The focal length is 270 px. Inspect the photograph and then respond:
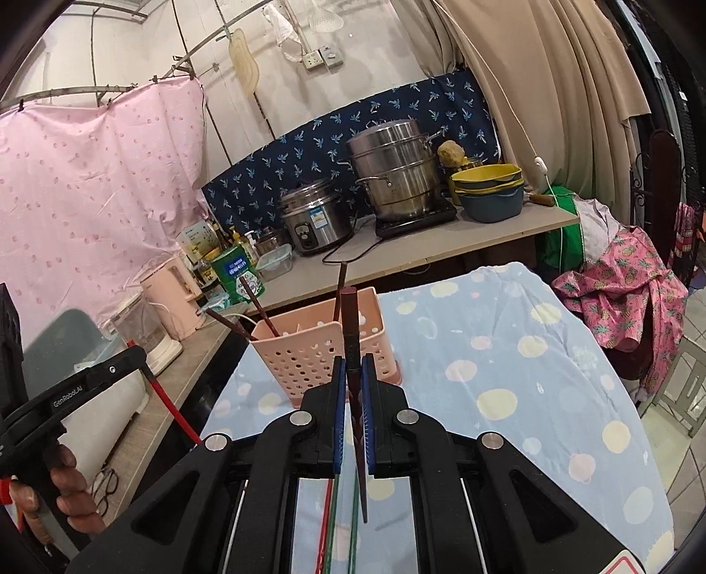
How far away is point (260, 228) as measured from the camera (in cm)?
135.4

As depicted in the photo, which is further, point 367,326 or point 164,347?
point 164,347

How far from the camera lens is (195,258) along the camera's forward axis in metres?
1.038

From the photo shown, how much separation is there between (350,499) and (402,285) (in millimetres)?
596

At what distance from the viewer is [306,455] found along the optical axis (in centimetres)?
6.7

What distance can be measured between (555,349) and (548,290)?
0.565 ft

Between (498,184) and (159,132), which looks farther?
(159,132)

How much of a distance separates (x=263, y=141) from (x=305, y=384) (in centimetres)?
126.1

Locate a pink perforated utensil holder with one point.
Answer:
(322, 353)

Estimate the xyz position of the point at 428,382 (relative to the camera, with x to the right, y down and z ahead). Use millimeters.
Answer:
(108, 125, 379)

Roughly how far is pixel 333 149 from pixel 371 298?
956 millimetres

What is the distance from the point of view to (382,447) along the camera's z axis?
69mm

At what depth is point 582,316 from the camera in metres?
0.630

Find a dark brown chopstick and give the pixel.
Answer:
[353, 336]

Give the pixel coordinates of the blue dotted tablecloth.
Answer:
(507, 353)

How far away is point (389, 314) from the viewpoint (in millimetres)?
568

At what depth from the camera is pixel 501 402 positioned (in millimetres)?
298

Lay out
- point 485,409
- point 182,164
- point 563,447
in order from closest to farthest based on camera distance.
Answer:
point 563,447 < point 485,409 < point 182,164

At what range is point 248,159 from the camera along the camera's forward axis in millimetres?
1123

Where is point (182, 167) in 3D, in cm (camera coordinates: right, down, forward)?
(-83.4, -62.9, 102.7)
